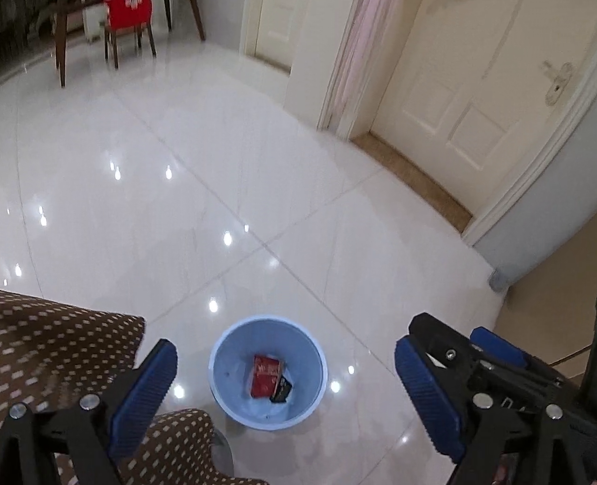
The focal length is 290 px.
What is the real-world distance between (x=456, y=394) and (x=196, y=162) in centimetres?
129.5

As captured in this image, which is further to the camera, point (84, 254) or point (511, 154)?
point (511, 154)

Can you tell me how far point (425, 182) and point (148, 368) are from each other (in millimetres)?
1636

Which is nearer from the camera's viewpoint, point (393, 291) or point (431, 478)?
point (431, 478)

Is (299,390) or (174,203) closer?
(299,390)

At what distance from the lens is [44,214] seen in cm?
88.0

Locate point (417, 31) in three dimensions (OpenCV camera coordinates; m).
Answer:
(0.605, -1.071, 1.086)

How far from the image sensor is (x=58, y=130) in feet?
3.95

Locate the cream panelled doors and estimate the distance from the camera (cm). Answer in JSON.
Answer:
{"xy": [470, 87], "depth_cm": 108.7}

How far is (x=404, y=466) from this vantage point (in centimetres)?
65.0

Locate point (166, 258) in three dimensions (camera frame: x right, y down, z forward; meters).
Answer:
(-0.441, 0.050, 0.899)

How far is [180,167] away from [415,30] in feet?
4.37

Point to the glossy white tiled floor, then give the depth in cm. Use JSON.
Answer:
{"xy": [188, 182], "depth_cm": 111.6}

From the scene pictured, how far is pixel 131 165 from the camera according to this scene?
3.671 ft

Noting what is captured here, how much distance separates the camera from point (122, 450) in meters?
0.05

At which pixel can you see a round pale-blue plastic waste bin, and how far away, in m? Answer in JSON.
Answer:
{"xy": [267, 373], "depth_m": 0.683}

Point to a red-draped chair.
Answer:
[128, 4]

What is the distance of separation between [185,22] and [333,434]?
354.4 centimetres

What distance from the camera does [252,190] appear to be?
1154 mm

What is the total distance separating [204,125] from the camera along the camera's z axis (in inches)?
53.96

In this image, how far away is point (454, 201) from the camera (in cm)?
145.7
